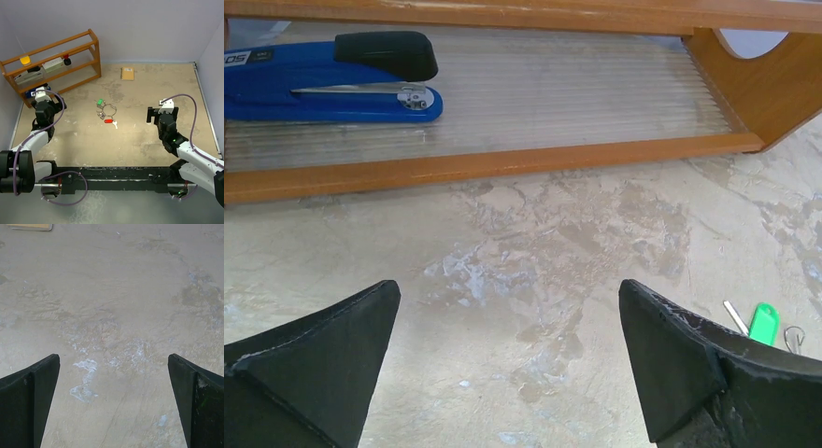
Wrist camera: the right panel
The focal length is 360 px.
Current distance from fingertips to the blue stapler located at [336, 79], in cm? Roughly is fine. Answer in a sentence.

From the fingertips, the distance to the blue stapler located at [336, 79] comes to 21cm.

